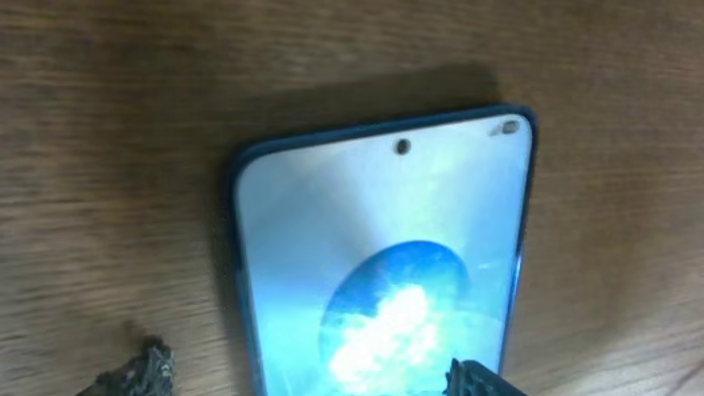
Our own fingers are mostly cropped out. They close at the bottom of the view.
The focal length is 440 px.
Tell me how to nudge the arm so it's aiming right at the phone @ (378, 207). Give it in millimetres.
right: 14 mm / up: 36 mm

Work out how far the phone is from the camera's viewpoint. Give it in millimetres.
92 mm

